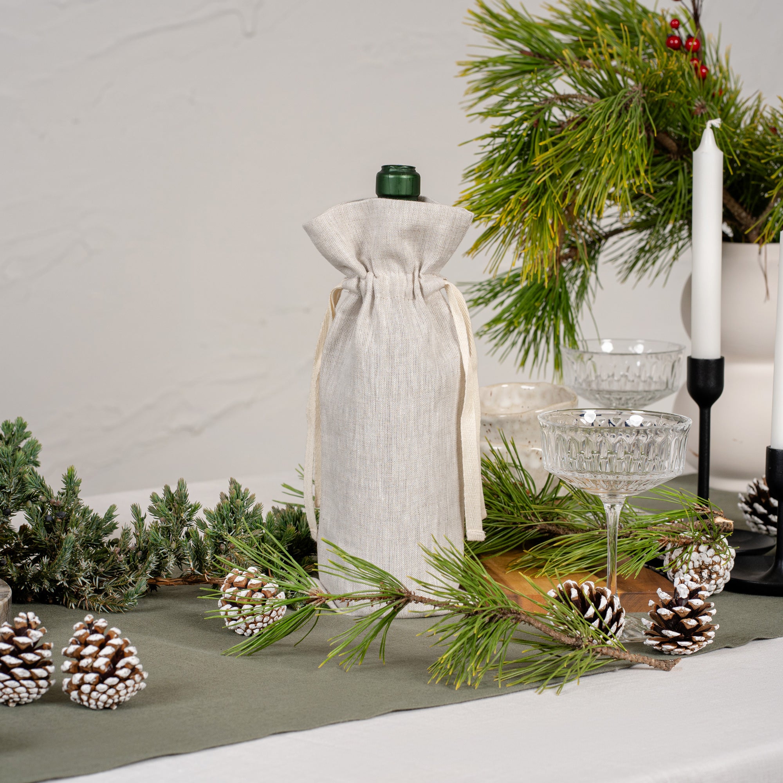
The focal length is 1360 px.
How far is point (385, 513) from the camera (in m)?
0.926
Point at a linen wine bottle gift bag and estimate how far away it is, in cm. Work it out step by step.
Position in the image: (392, 389)
Opposite edges: (389, 198), (401, 580)
Span in the image = sqrt((401 - 389)^2 + (580 - 198)^2) = 382 px
Physical span: about 26.2 cm
Depth = focal length * physical span / span in the image = 1360 * 26.2 / 382 = 93.3 cm
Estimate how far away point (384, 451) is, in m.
0.925
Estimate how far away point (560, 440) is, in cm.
88.6
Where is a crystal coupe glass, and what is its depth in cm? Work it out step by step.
Position in the image: (613, 458)
Opposite edges: (541, 447), (683, 466)
Span in the image = sqrt((683 - 541)^2 + (466 - 447)^2) = 143 px
Physical span: about 9.3 cm
Depth = focal length * physical span / span in the image = 1360 * 9.3 / 143 = 88.4 cm
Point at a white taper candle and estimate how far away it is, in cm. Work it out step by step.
Position in the image: (707, 246)
Opposite edges: (704, 357), (711, 119)
Span in the image = sqrt((711 - 704)^2 + (357 - 119)^2) = 238 px
Physical span: about 18.4 cm
Depth = focal length * physical span / span in the image = 1360 * 18.4 / 238 = 105.1 cm
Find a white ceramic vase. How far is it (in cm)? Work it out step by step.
Position in the image: (742, 368)
Opposite edges: (728, 488), (751, 244)
Span in the image = sqrt((751 - 728)^2 + (488 - 244)^2) = 245 px
Physical span: about 22.5 cm
Depth = focal length * physical span / span in the image = 1360 * 22.5 / 245 = 124.9 cm
